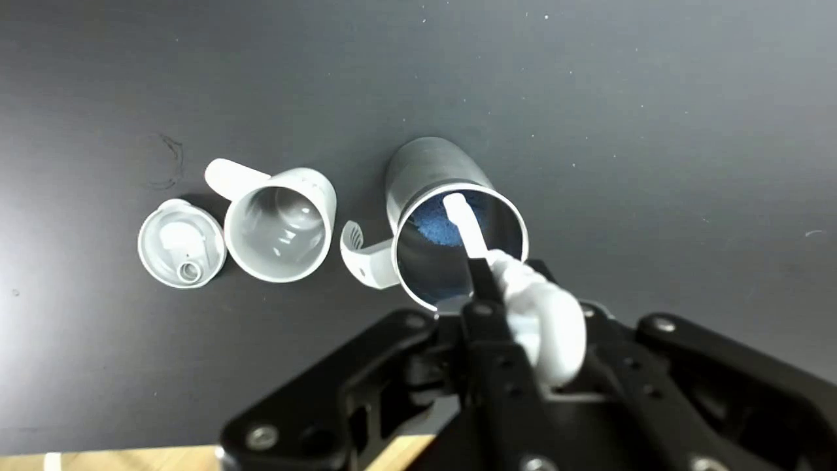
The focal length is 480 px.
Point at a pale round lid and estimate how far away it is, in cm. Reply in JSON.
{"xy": [181, 249], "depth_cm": 50.2}
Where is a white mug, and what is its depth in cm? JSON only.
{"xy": [283, 205], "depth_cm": 50.3}
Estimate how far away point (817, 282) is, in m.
0.586
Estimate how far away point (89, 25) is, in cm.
44.9
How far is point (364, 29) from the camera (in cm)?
46.6
